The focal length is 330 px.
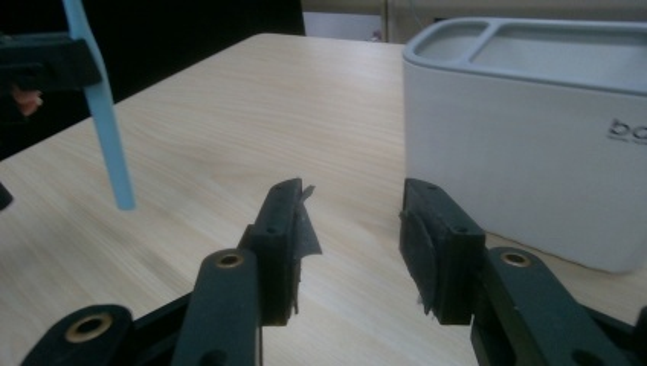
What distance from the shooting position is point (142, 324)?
0.062 metres

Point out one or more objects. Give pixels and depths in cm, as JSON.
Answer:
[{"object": "toothbrush", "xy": [103, 128], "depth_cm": 19.7}, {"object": "holder box", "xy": [533, 128], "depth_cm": 16.0}]

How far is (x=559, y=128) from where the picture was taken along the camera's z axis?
0.152 meters

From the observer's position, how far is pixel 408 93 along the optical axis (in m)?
0.190

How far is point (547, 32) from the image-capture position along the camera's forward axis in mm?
186

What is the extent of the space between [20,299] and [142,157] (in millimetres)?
164

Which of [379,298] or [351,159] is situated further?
[351,159]

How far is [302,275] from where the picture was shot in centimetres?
21.6

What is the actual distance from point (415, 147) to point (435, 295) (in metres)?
0.148

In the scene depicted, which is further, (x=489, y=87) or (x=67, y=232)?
(x=67, y=232)

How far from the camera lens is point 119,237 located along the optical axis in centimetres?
26.7

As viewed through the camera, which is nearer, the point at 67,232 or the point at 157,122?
the point at 67,232

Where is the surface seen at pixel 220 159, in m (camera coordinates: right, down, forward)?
(-0.102, -0.023, 0.330)

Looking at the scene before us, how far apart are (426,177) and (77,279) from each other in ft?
0.857

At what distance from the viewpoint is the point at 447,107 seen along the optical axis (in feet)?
0.582

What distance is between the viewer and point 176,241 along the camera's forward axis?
25.4 cm

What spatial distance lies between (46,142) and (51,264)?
0.238 metres

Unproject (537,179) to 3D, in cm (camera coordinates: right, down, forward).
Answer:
(11.4, -0.2, 17.5)
